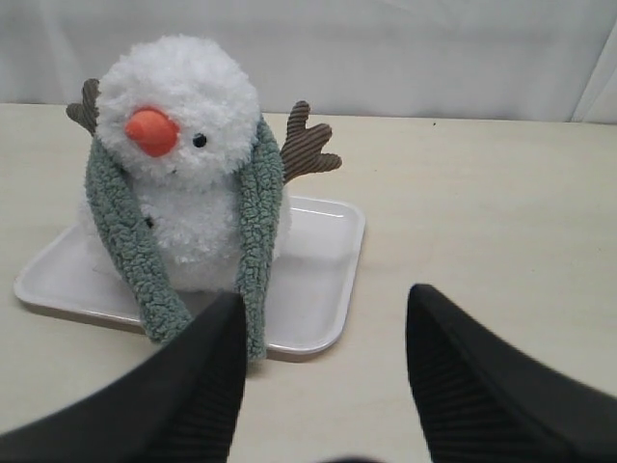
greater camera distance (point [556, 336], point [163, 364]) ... Point [556, 336].
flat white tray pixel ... [318, 280]
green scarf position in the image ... [255, 231]
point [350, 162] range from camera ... 58.1 centimetres.
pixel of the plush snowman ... [184, 154]
